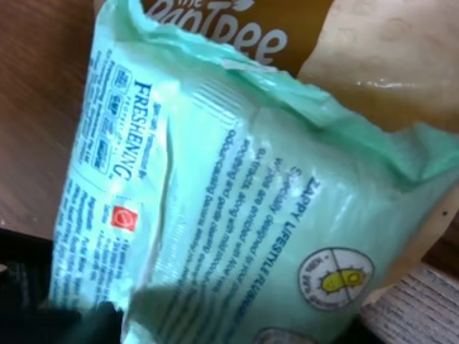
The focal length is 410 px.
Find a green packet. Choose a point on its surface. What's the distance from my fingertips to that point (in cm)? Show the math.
Where the fingertips would meet: pixel (234, 325), depth ≈ 9.5 cm
Green packet: pixel (248, 201), depth ≈ 7.8 cm
Forward = object depth - fingertip depth = 7.8 - 9.5 = -1.7 cm
Right of the fingertips ≈ 0.3 cm
Down from the fingertips ≈ -3.0 cm
Total distance = sqrt(forward^2 + right^2 + down^2) = sqrt((-1.7)^2 + 0.3^2 + (-3.0)^2) = 3.5 cm
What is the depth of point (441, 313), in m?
0.108
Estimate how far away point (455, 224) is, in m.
0.103
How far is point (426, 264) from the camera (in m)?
0.109
